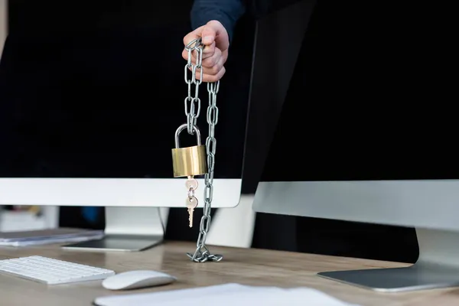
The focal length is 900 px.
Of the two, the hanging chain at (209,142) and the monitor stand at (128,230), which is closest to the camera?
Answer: Closer: the hanging chain
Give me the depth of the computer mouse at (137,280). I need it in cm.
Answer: The computer mouse at (137,280) sits about 116.7 centimetres away.
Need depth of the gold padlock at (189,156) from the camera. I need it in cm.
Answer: The camera is 136.2 centimetres from the gold padlock at (189,156).
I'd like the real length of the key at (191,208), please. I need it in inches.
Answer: Maybe 1.9 inches.
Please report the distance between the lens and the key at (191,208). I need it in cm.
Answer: Depth: 138.0 centimetres.
